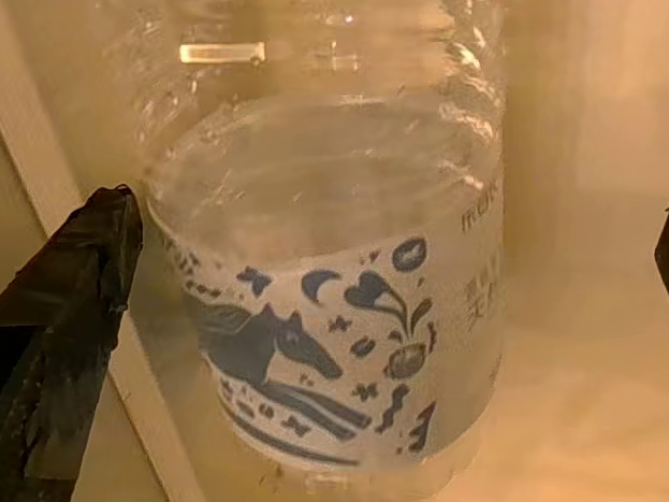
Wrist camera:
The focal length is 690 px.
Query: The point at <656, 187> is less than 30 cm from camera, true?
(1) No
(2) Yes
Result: 2
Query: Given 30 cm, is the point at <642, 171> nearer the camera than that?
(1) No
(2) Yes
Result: 2
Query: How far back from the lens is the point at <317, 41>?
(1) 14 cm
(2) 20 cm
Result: 1
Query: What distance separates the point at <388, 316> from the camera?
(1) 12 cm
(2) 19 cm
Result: 1
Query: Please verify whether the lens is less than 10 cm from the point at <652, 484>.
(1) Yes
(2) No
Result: 2
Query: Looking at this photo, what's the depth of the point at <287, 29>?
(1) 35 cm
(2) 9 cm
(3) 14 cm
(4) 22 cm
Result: 3
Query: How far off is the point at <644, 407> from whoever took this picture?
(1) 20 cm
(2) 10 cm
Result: 1
